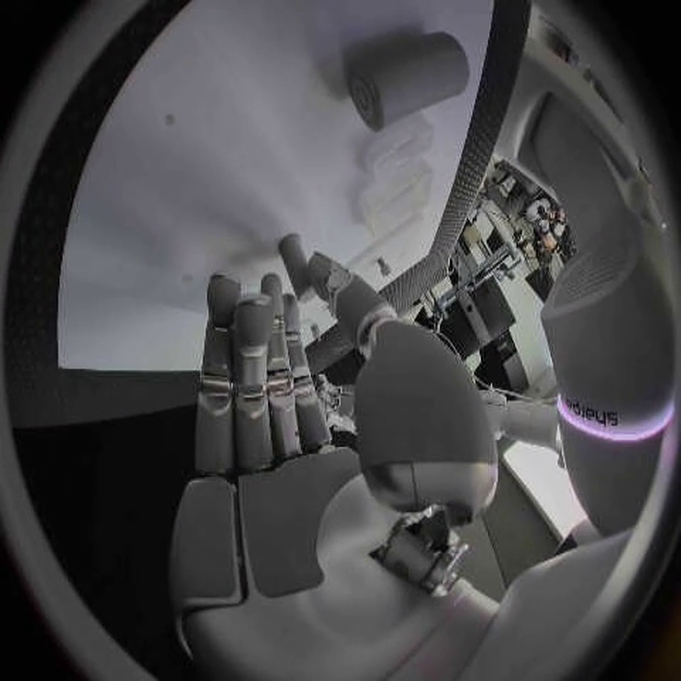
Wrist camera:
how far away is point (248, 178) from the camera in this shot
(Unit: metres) About 0.079 m.
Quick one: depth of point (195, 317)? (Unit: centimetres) About 13.7 cm.
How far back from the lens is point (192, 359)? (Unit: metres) About 0.190 m.
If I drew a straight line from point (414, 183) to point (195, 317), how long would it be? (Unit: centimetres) About 21.1 cm.
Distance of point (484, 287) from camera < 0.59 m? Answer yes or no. No.
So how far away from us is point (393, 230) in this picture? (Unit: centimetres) About 20.1 cm.
